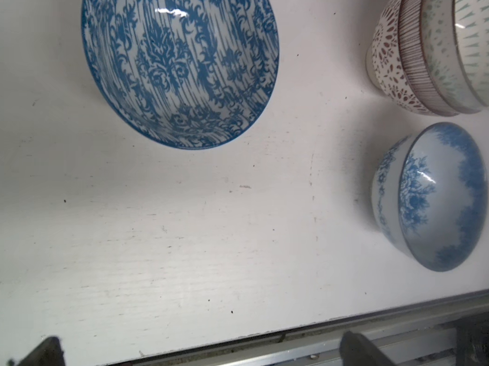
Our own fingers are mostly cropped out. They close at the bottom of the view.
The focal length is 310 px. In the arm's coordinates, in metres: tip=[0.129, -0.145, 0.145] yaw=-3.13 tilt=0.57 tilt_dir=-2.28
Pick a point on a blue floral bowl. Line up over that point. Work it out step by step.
Blue floral bowl: pixel (179, 27)
Spot straight below the gripper: (131, 239)
Gap right in the picture ≈ 0.035 m
Gap up in the picture ≈ 0.141 m
Picture right, in the arm's axes = (cos(yaw), sin(yaw)) = (cos(-3.13), sin(-3.13)) = (-1.000, -0.012)
Picture up, in the arm's axes = (-sin(yaw), cos(yaw)) = (0.012, -1.000)
Move = gap right * picture right + gap up * picture up = 0.035 * (-1.000, -0.012) + 0.141 * (0.012, -1.000) = (-0.033, -0.141) m
New position = tip + move = (0.129, -0.145) + (-0.033, -0.141) = (0.096, -0.286) m
Length of the move = sqrt((-0.033)^2 + (-0.141)^2) = 0.145 m
Already lined up (within 0.02 m)? 0.145 >= 0.02, so no
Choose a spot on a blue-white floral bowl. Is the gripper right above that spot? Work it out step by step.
Blue-white floral bowl: pixel (430, 181)
Spot straight below the gripper: (131, 239)
Gap right in the picture ≈ 0.290 m
Gap up in the picture ≈ 0.031 m
Picture right, in the arm's axes = (cos(yaw), sin(yaw)) = (cos(-3.13), sin(-3.13)) = (-1.000, -0.012)
Picture up, in the arm's axes = (-sin(yaw), cos(yaw)) = (0.012, -1.000)
Move = gap right * picture right + gap up * picture up = 0.290 * (-1.000, -0.012) + 0.031 * (0.012, -1.000) = (-0.290, -0.034) m
New position = tip + move = (0.129, -0.145) + (-0.290, -0.034) = (-0.161, -0.179) m
Length of the move = sqrt((-0.290)^2 + (-0.034)^2) = 0.292 m
Lined up (within 0.02 m)? 0.292 >= 0.02, so no
